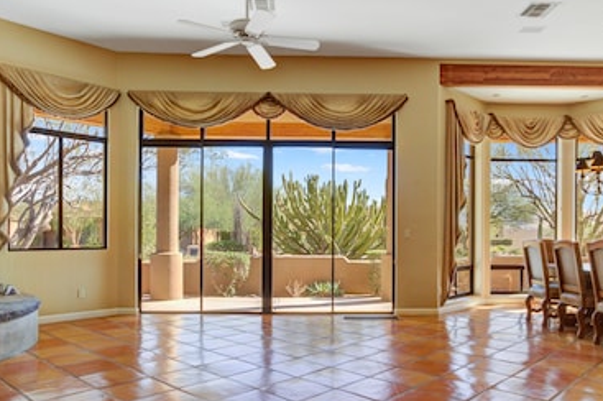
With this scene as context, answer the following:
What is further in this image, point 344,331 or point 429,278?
point 429,278

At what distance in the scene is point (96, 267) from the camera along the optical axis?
6.17 metres

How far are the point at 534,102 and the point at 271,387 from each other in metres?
6.60

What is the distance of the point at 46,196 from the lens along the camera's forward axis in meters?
5.85

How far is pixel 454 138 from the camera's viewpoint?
688 cm

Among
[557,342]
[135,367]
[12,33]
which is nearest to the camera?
[135,367]

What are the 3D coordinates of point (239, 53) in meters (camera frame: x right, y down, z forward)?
(-0.80, -1.89, 6.48)

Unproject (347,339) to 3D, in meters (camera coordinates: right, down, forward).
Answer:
(0.49, 1.47, 4.97)

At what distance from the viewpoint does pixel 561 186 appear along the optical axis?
26.4 feet

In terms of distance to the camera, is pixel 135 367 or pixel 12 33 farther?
pixel 12 33

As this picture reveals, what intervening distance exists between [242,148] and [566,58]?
4584 mm

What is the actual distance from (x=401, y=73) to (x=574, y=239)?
403 cm

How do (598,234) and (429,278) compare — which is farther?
(598,234)

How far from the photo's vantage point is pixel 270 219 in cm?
658

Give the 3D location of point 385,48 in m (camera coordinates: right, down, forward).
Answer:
(1.09, -1.94, 6.39)

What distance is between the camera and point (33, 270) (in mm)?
5644

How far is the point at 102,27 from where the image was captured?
18.9 ft

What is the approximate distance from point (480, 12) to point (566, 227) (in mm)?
4370

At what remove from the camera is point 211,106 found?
21.0ft

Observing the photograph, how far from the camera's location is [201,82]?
6538 mm

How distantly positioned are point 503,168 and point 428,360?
499 cm

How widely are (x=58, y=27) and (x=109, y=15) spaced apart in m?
0.78

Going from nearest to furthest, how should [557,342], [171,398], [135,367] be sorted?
[171,398]
[135,367]
[557,342]
